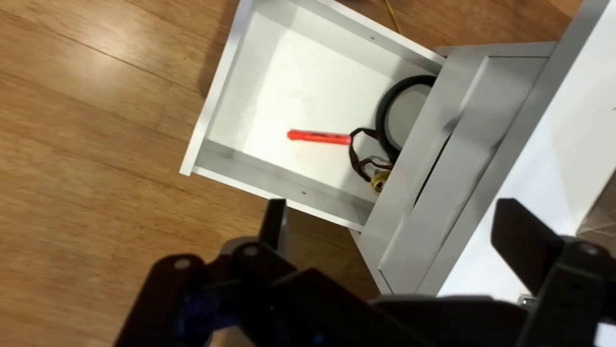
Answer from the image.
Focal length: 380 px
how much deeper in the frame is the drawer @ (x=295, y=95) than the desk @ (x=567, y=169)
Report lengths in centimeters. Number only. 34.7
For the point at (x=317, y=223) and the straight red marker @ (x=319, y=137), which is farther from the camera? point at (x=317, y=223)
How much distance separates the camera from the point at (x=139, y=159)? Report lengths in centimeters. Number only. 104.8
